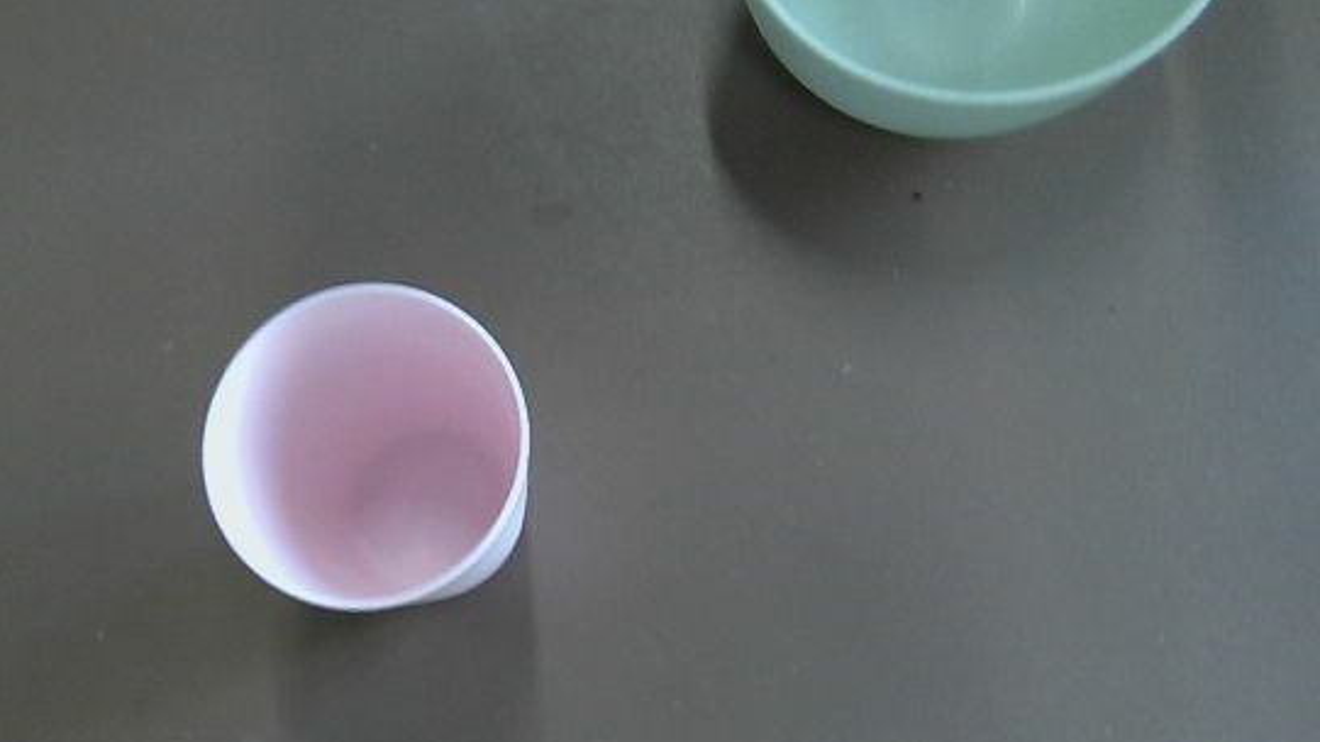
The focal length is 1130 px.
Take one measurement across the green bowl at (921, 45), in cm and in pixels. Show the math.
Real size ~ 9.7 cm
Edge pixels: (772, 47), (1165, 47)
Size in the image = 1165 - 772 = 393 px
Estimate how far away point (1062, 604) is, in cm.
31.6
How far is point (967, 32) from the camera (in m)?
0.337
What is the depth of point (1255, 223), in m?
0.327
